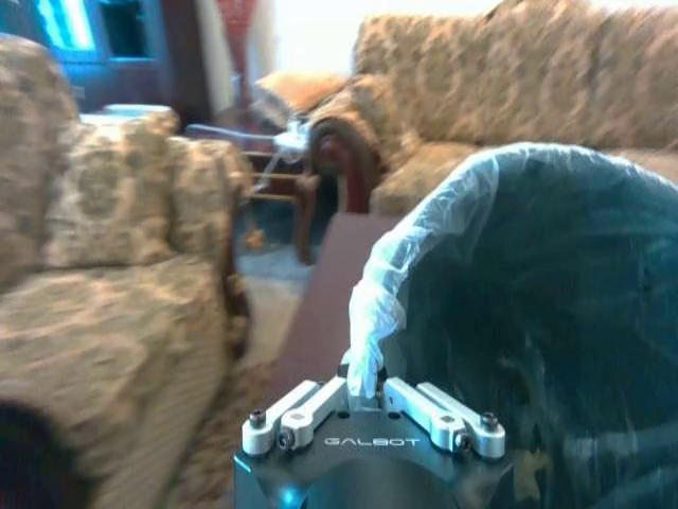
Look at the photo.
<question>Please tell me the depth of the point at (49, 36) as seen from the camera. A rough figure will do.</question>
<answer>approximately 2.2 m</answer>
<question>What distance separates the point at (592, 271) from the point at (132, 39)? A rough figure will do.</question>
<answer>approximately 2.6 m</answer>
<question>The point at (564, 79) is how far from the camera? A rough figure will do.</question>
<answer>approximately 1.8 m</answer>
